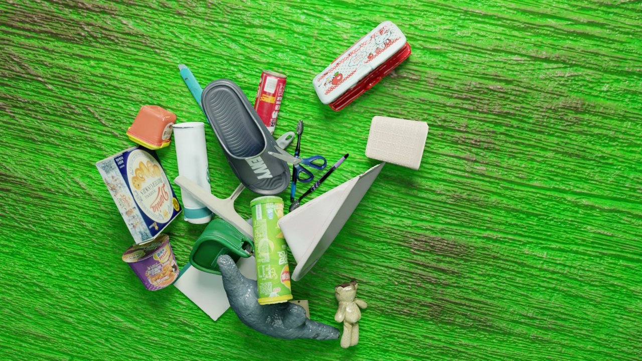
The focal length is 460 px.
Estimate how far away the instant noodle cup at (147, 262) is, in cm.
107.2
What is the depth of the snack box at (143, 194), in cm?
97.8
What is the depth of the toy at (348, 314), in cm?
107.2
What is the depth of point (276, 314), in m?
0.997
